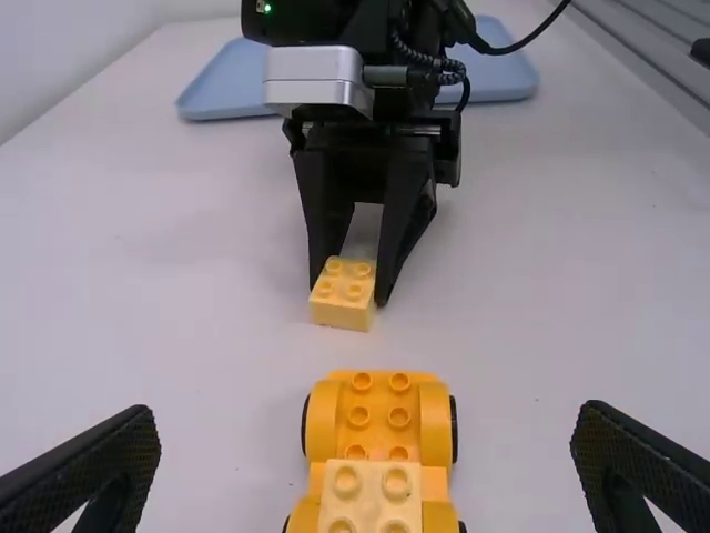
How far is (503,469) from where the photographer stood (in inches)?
6.96

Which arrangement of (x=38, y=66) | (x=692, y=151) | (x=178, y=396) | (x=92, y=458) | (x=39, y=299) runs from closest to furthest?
1. (x=92, y=458)
2. (x=178, y=396)
3. (x=39, y=299)
4. (x=692, y=151)
5. (x=38, y=66)

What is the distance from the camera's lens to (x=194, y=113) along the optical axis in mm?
443

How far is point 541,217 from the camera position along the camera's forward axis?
0.964 feet

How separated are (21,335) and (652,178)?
433 mm

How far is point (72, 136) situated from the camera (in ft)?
1.47

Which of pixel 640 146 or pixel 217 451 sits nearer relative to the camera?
pixel 217 451

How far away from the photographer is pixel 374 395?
0.595 feet

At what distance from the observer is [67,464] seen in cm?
6.7

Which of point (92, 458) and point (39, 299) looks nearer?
point (92, 458)

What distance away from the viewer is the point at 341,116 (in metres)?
0.22

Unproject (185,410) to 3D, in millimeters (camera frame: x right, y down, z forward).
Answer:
(-86, 67, 206)

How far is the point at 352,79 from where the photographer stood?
0.18 m

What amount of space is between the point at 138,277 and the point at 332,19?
19.6 cm

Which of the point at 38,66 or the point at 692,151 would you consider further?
the point at 38,66

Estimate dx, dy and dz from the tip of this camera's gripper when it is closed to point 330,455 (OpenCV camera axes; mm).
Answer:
(-13, 35, 67)

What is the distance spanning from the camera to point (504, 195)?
12.38 inches

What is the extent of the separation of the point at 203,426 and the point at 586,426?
168mm

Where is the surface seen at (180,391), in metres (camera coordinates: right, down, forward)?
(-0.092, 0.060, 0.214)

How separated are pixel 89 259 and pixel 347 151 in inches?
7.79

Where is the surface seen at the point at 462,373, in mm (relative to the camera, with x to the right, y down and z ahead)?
(47, 50, 210)

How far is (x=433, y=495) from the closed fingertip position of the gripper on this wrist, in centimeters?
7.3

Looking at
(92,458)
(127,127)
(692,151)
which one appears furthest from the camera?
(127,127)

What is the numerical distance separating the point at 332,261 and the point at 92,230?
0.663 ft

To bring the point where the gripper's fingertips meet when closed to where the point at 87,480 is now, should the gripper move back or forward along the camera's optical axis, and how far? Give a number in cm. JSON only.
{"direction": "back", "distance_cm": 2.3}

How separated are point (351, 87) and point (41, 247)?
0.27 meters

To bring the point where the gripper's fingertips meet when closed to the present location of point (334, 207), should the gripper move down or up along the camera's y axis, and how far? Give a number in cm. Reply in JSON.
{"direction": "up", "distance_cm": 7.2}
